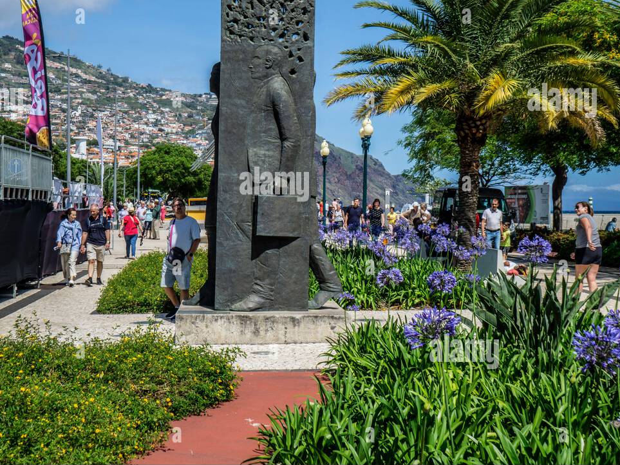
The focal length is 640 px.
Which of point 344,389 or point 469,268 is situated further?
point 469,268

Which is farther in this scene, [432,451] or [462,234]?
[462,234]

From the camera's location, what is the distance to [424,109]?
17424mm

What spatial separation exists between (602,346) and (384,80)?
1441cm

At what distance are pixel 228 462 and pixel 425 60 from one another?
1428 centimetres

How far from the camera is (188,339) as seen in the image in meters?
7.36

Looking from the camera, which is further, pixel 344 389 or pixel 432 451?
pixel 344 389

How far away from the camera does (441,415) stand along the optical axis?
3682mm

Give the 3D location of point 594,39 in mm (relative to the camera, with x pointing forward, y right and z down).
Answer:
(20172, 8743, -5942)

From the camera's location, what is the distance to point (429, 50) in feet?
53.5

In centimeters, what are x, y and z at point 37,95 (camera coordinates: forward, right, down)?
(1671, -728, -365)

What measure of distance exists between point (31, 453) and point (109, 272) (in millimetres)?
13853

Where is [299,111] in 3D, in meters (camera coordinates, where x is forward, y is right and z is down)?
(7.62, -0.13, -1.44)

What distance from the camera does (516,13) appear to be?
54.0ft

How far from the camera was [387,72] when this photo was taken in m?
17.6

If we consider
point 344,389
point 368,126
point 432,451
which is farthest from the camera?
point 368,126

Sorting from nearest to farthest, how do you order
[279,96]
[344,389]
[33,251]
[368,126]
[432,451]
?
[432,451]
[344,389]
[279,96]
[33,251]
[368,126]

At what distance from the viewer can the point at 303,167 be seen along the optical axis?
770 cm

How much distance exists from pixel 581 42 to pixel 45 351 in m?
18.8

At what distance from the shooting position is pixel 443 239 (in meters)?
9.53

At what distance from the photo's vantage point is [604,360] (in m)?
3.77

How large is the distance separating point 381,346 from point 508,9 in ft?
43.5

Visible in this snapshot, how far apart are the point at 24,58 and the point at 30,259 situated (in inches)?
273
